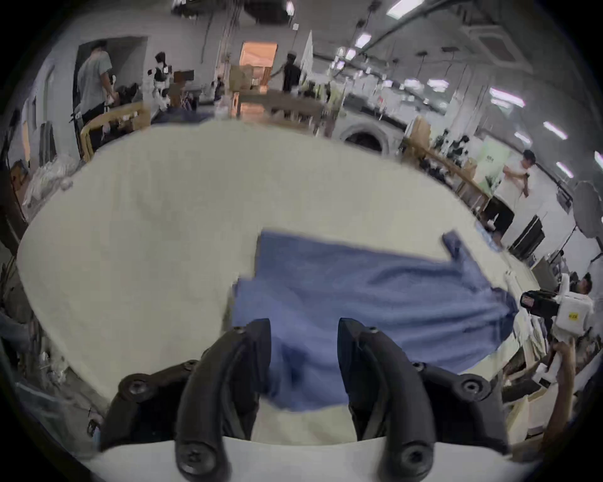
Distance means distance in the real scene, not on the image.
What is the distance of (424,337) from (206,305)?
0.28 meters

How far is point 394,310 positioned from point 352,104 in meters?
1.42

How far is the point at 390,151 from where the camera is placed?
1.29 m

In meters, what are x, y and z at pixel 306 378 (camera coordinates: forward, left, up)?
(0.139, -0.005, -0.132)

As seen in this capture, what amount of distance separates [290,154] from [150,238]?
0.47 metres

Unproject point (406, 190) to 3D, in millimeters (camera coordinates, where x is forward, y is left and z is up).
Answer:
(607, -410, 200)

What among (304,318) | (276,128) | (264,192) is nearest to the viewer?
(304,318)

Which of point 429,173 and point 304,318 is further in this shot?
point 429,173

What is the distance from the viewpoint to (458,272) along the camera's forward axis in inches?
12.23

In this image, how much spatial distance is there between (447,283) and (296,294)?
0.32 m

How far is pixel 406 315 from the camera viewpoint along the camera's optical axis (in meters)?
0.21

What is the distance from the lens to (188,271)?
0.628 feet

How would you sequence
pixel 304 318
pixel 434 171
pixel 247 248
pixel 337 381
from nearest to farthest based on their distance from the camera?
pixel 337 381
pixel 304 318
pixel 247 248
pixel 434 171

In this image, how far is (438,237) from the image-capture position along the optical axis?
420 millimetres

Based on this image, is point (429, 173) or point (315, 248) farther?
point (429, 173)

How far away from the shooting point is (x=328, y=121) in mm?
1293

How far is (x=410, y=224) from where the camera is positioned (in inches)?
16.37

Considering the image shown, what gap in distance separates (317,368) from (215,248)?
0.19 m

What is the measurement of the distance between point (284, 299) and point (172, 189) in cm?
30.4

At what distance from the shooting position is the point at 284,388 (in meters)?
0.13

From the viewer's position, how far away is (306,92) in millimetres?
1981

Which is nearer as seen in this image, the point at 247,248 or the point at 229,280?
the point at 229,280

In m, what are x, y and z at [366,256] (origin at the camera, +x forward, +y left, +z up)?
(0.276, -0.104, -0.024)
